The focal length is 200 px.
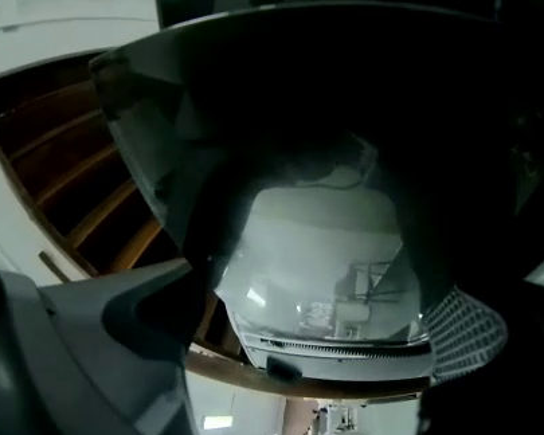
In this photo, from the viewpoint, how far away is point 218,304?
1408mm

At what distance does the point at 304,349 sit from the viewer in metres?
0.537

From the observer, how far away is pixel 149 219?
4.327ft

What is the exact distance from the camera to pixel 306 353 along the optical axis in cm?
54.4

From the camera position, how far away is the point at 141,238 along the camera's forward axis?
47.51 inches
